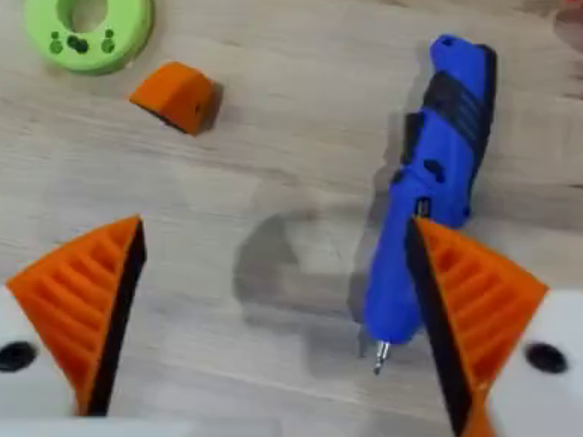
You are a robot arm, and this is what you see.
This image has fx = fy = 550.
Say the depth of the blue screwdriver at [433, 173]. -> 35.2 cm
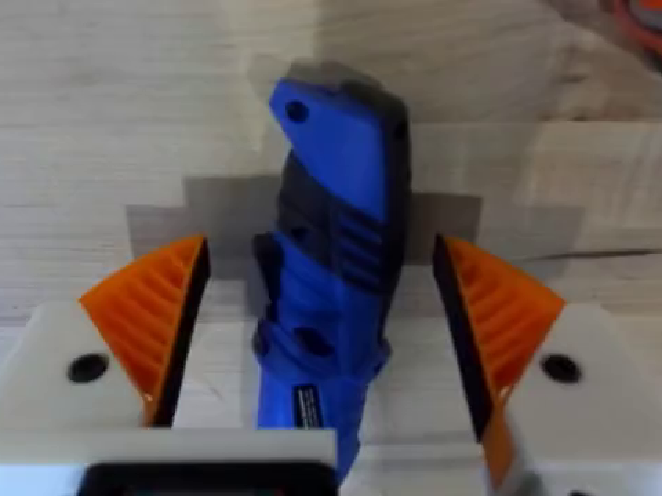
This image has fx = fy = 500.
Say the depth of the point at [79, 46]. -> 16.7 cm
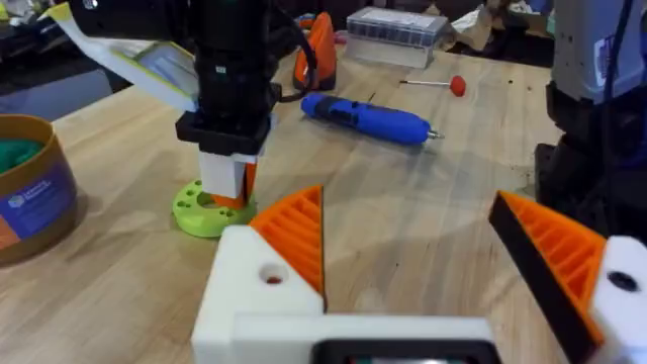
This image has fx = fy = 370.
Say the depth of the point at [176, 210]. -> 39.2 cm
